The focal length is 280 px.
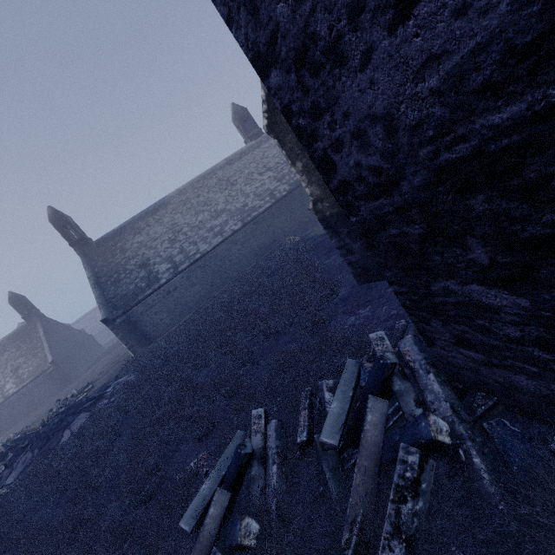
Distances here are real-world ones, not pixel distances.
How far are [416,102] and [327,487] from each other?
10.7 feet

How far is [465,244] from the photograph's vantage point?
1.75m

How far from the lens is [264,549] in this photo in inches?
95.0

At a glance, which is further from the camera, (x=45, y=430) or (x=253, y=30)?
(x=45, y=430)

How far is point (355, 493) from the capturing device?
2.30 m

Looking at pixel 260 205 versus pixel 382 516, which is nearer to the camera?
pixel 382 516

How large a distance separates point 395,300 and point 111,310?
19577mm

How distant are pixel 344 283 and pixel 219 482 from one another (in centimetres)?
473

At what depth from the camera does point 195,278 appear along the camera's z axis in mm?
20453

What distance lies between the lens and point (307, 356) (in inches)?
175

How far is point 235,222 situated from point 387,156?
20.6 m

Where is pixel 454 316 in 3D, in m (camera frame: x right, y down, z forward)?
(1.45, 0.32, 2.26)

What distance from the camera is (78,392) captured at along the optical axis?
1986 cm

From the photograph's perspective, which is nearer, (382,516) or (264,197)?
(382,516)

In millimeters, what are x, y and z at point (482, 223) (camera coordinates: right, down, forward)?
(1163, -307, 1573)

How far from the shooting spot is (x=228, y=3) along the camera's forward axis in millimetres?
2010

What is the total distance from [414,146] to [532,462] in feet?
7.45

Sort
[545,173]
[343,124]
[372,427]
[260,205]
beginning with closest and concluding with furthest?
[545,173] → [343,124] → [372,427] → [260,205]

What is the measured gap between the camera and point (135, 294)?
19.5m

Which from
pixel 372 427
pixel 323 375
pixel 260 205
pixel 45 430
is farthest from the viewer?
pixel 260 205

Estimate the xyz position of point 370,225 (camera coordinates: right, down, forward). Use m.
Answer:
(0.79, -0.44, 2.36)

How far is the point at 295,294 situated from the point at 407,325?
4406 mm

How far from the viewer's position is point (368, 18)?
136 cm
